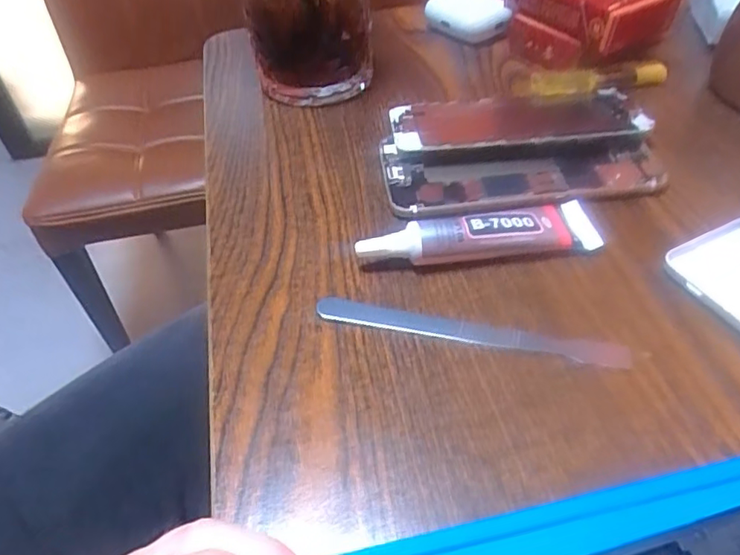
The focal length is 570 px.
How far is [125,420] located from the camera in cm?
39.2

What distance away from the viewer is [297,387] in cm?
21.2

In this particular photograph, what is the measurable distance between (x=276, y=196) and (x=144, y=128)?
859 mm

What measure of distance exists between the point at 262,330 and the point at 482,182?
13.2 centimetres

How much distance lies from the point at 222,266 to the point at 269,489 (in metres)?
0.110

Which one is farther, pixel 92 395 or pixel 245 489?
pixel 92 395

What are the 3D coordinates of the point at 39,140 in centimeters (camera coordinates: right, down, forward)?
(-98.5, -40.9, 170.3)

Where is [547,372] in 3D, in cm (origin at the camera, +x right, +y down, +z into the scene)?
(6.5, 3.5, 21.1)

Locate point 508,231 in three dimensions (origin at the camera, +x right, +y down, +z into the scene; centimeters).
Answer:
(6.0, -2.0, 24.7)

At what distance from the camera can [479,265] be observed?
0.811ft

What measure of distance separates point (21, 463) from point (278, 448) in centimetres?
27.9

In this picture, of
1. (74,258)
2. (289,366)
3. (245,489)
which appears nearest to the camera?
(245,489)

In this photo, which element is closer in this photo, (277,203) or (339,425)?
(339,425)

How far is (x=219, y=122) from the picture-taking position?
35.3cm

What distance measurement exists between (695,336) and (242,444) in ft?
0.569

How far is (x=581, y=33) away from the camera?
34.0 cm

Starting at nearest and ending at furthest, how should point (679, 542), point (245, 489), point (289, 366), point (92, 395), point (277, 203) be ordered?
point (679, 542)
point (245, 489)
point (289, 366)
point (277, 203)
point (92, 395)

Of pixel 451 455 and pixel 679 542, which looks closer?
pixel 679 542

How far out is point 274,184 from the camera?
300 millimetres

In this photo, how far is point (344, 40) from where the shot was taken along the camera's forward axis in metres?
0.336

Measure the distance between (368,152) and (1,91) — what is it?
1.758 metres

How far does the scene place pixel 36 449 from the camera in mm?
386

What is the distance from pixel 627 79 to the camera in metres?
0.343
